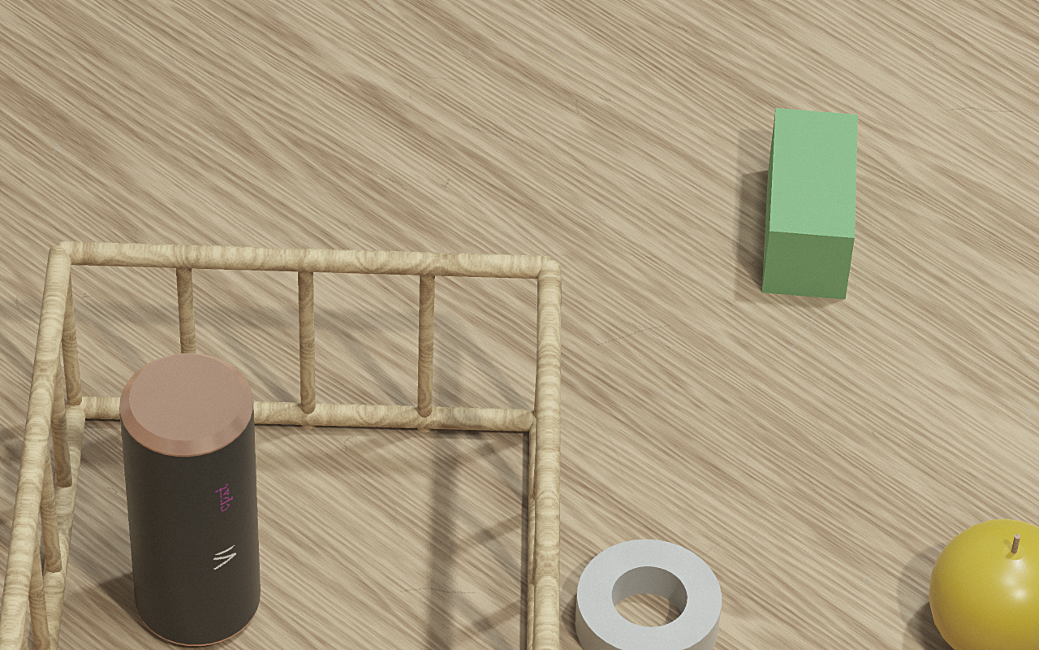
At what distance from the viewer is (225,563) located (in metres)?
1.458

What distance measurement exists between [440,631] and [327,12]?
38.1cm

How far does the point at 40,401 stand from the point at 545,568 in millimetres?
219

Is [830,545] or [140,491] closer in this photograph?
[140,491]

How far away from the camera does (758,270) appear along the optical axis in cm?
165.0

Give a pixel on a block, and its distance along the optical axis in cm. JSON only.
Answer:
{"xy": [810, 204], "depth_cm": 162.2}

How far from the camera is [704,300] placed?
1.637 metres

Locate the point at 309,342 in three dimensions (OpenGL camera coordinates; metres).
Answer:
(-0.090, -0.008, -1.535)

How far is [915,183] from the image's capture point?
169.0 centimetres

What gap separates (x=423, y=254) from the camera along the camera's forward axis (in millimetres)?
1498

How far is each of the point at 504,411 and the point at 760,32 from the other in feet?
0.938

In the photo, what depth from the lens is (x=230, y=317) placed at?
5.317ft

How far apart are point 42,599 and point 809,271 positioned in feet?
1.302

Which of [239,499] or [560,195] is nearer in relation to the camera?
[239,499]

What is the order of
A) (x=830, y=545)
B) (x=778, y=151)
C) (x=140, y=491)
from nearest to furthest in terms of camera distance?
1. (x=140, y=491)
2. (x=830, y=545)
3. (x=778, y=151)

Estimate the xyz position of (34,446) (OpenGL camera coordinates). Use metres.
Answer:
(-0.194, -0.048, -1.422)

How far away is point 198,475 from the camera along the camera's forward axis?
1.409 meters

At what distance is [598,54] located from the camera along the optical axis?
1741mm
